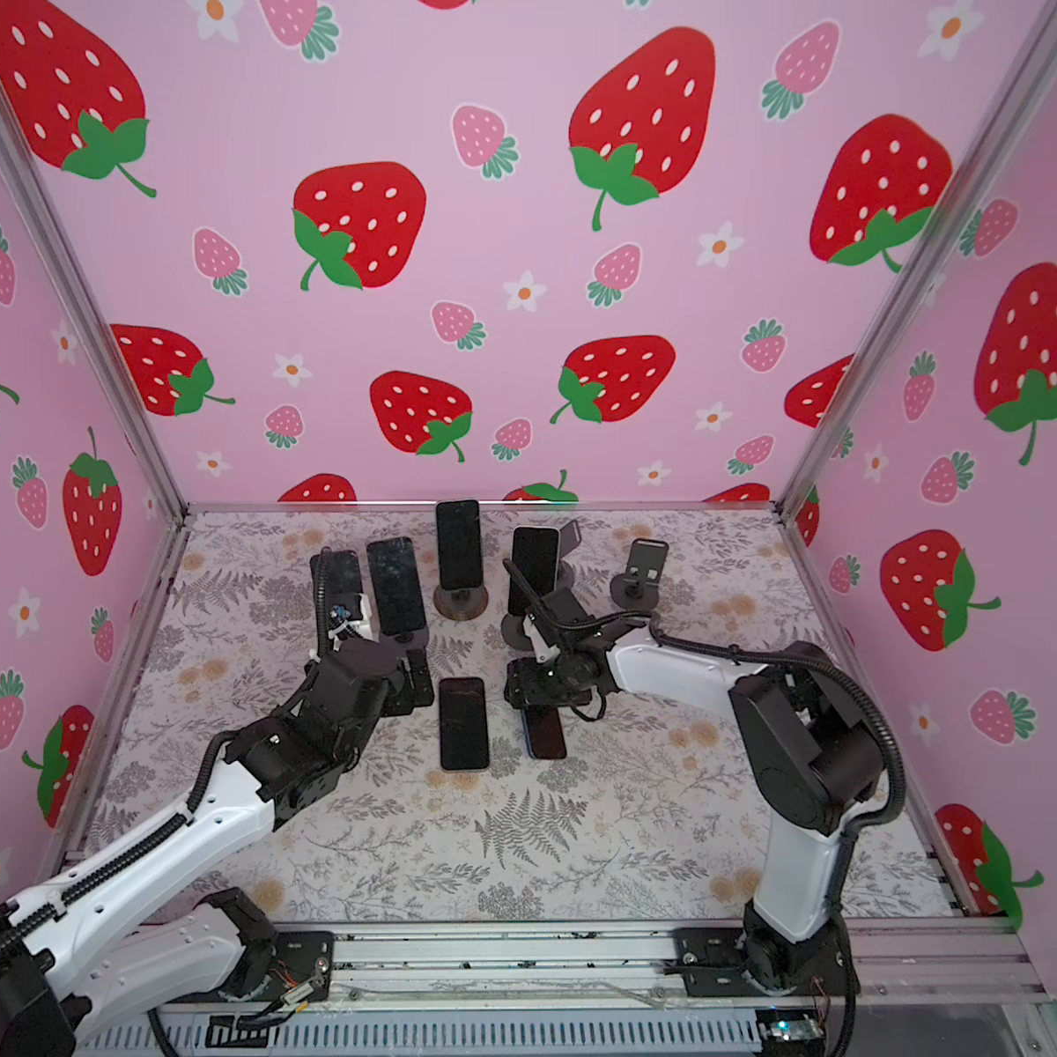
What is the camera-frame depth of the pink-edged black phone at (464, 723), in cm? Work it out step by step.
Actual size ≈ 14.1 cm
Opposite edges: (464, 676), (464, 770)
Apparent size = 770 − 676 = 94 px
Focal length ≈ 640 px
Depth = focal length × actual size / apparent size = 640 × 14.1 / 94 = 96.0 cm
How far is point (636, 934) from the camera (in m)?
0.785
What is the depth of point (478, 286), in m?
0.951
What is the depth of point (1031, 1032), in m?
0.714
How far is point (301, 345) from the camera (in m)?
1.010
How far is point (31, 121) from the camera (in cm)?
78.0
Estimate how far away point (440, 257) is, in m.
0.917
